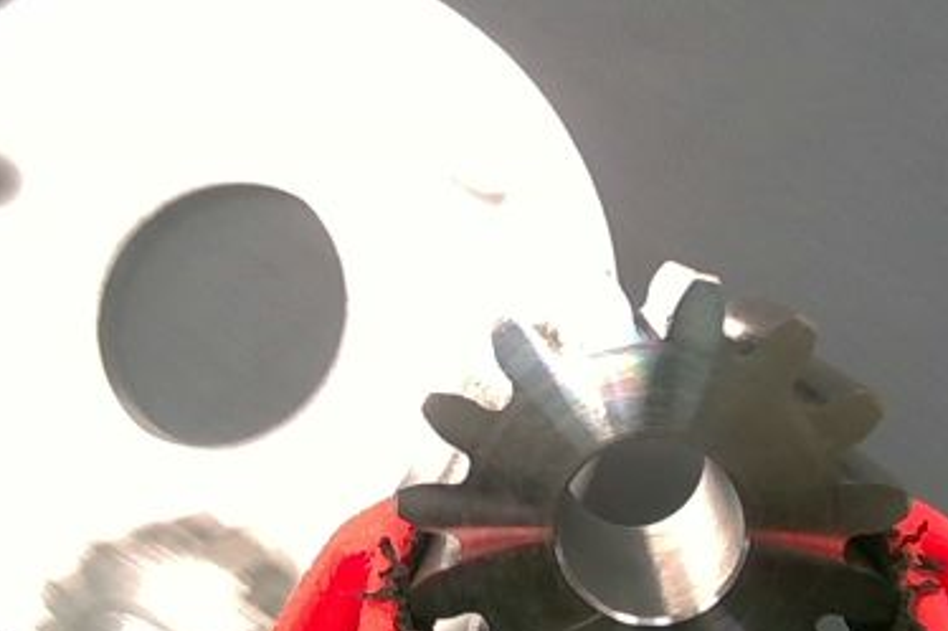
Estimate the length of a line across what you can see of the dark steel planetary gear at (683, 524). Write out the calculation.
Physical size: about 3.9 cm
Edges: (415, 589), (876, 478)
Size in pixels = sqrt((876 - 415)^2 + (589 - 478)^2) = 474 px
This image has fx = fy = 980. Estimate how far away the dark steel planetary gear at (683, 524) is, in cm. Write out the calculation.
Depth = focal length * physical size / size in pixels = 980 * 3.9 / 474 = 8.1 cm
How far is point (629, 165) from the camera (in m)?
0.18
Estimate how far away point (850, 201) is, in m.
0.18
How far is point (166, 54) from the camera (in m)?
0.17
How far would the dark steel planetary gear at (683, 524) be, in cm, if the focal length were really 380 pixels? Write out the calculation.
Depth = focal length * physical size / size in pixels = 380 * 3.9 / 474 = 3.1 cm
